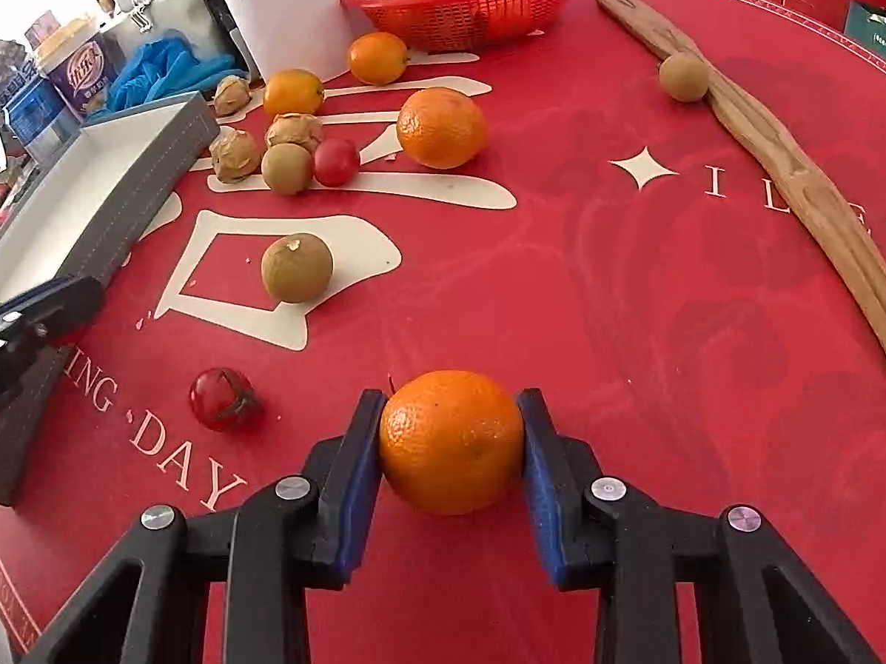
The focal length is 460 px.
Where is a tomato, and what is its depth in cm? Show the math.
Pixel: (337, 161)
Opposite edges: (314, 162), (360, 162)
Apparent span = 360 - 314 = 46 px
Physical span ~ 2.0 cm
Distance = focal length * physical span / apparent span = 460 * 2.0 / 46 = 20.0 cm
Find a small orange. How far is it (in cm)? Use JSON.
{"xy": [453, 431], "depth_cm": 9.4}
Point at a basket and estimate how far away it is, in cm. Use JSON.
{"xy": [485, 14], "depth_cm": 22.4}
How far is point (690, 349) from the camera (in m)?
0.126
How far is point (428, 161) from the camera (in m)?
0.183
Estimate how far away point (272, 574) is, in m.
0.053
